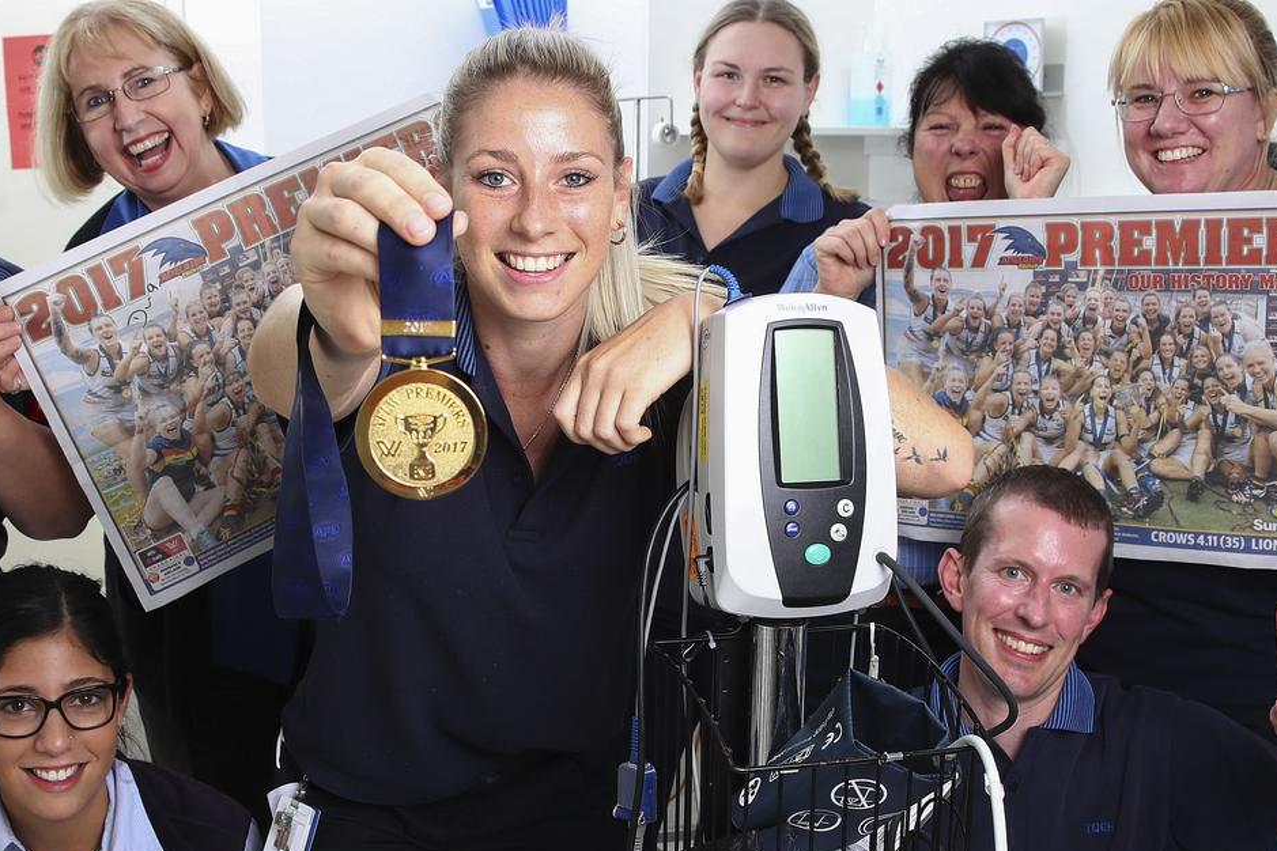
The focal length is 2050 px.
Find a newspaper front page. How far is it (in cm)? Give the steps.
Location: (180, 360)
Opposite edges: (113, 552), (267, 162)
Span in pixels = √((267 - 113)² + (552 - 162)²) = 419 px
Physical span ≈ 45.7 cm
Depth = focal length × physical span / span in pixels = 2050 × 45.7 / 419 = 223.6 cm
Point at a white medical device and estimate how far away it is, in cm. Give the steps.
Location: (789, 458)
Opposite edges: (789, 619), (792, 295)
Span in pixels = √((792 - 789)² + (619 - 295)²) = 324 px
Physical span ≈ 24.3 cm
Depth = focal length × physical span / span in pixels = 2050 × 24.3 / 324 = 153.8 cm
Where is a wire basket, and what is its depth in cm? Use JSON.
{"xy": [820, 847], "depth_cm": 153.6}
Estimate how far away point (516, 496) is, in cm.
189.8
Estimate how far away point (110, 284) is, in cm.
220.3
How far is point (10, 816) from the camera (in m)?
2.17
